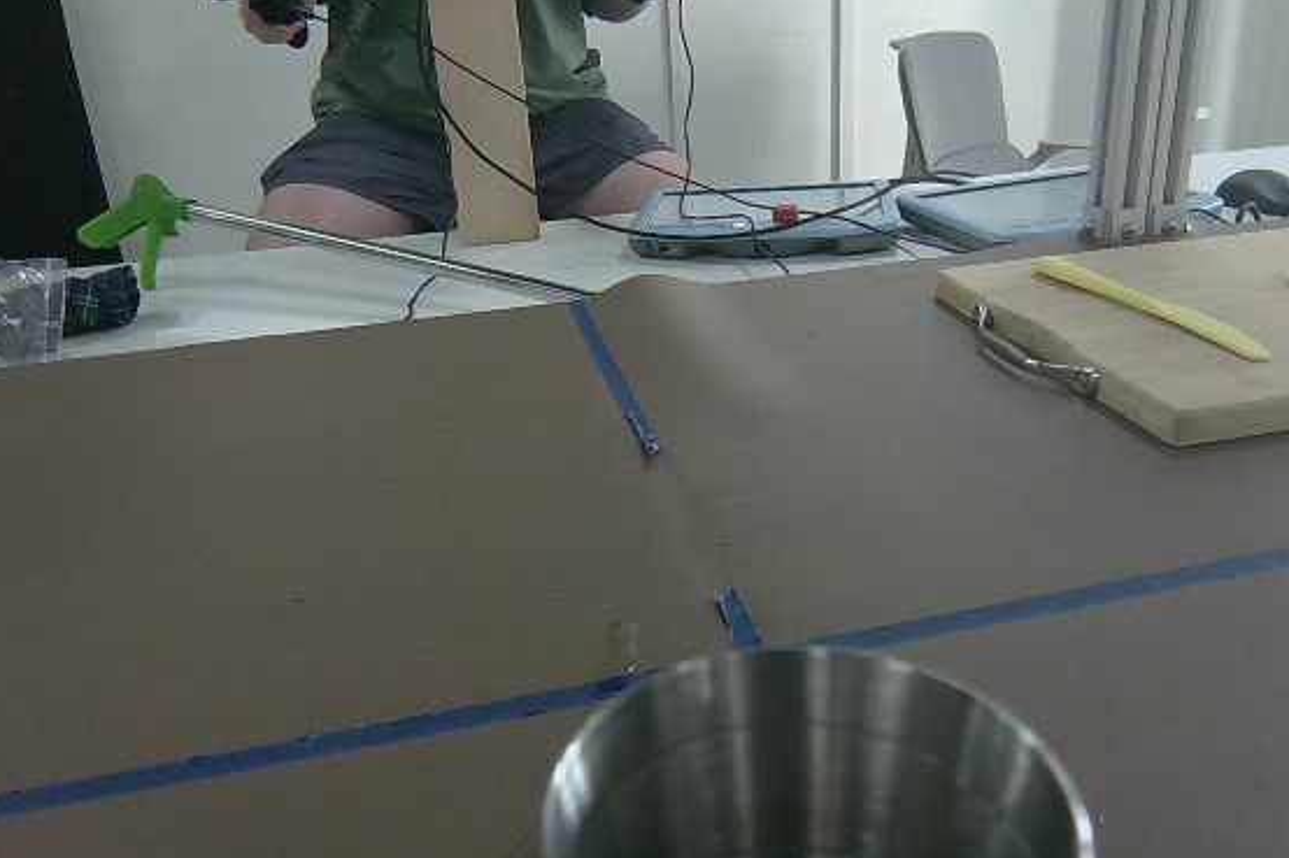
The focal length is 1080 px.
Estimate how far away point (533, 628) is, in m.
0.361
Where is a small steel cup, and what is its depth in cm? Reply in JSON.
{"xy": [817, 821], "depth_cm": 24.9}
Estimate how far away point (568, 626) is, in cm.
36.1
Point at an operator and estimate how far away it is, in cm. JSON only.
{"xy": [364, 40], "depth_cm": 150.8}
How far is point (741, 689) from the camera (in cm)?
25.2
